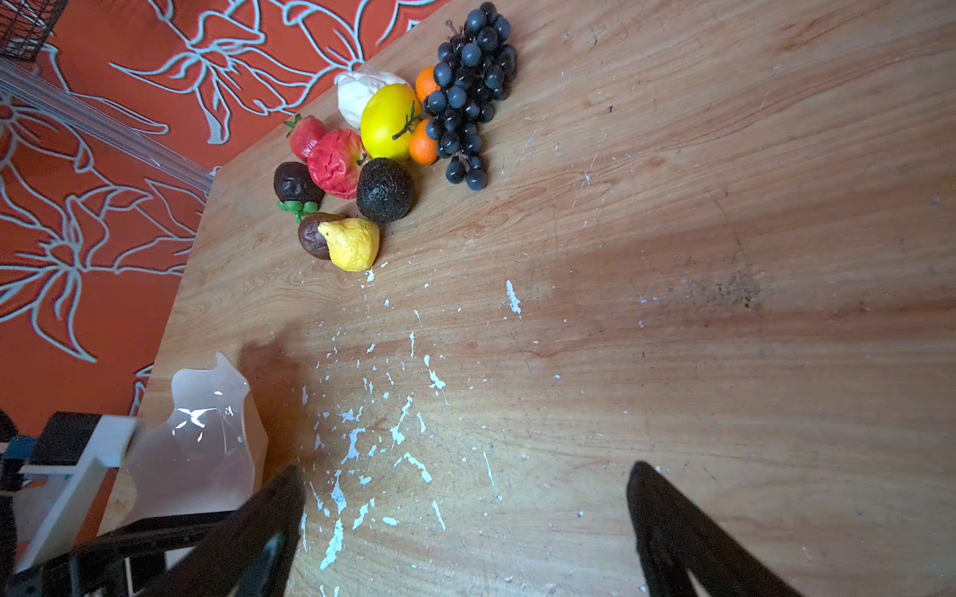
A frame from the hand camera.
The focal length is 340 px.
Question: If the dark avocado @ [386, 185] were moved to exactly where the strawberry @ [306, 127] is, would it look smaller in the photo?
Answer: yes

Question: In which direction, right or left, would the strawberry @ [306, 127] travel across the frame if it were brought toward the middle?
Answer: right

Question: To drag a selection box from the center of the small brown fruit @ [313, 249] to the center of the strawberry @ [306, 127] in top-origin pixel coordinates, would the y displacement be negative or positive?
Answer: negative

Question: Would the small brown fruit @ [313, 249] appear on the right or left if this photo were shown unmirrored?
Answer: left

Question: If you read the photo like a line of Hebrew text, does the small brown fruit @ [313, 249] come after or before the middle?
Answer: after

